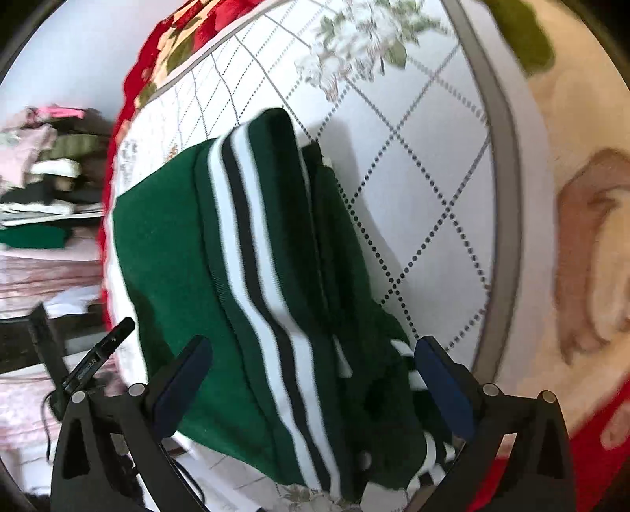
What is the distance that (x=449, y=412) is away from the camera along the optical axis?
0.219ft

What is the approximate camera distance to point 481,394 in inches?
2.26
